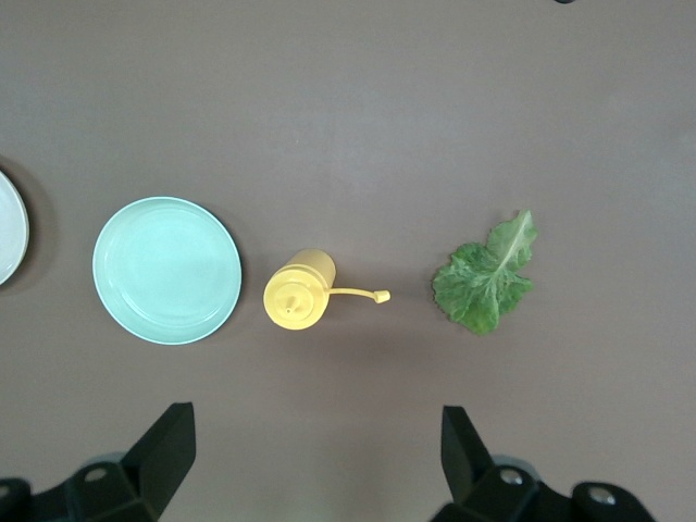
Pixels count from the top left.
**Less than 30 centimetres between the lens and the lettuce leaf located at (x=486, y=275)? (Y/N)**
N.

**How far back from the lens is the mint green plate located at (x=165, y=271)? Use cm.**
56.9 centimetres.

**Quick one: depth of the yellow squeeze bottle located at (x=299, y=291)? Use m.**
0.400 metres.

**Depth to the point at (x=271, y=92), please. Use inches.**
21.2 inches.

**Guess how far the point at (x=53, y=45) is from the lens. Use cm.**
53.5 centimetres.

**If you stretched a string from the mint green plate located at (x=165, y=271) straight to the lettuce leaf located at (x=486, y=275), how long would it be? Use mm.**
429 millimetres.

